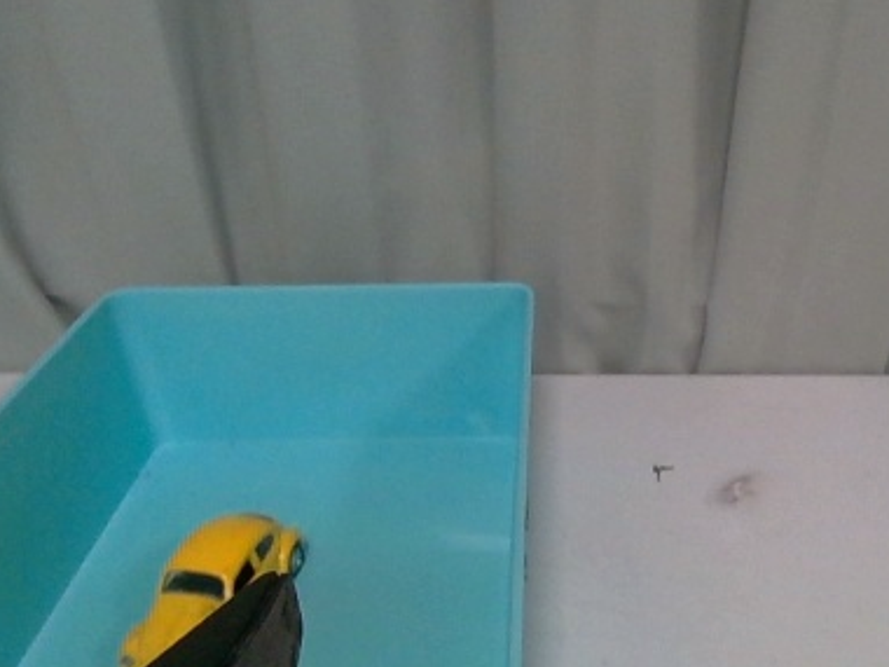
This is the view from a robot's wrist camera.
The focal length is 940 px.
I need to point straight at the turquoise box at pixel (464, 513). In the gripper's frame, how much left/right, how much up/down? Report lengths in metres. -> 0.069 m left / 0.245 m down
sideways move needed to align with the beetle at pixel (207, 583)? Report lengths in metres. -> 0.162 m left
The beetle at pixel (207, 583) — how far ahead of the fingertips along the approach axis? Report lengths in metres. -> 0.216 m
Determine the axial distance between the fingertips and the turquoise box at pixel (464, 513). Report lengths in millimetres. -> 327 mm
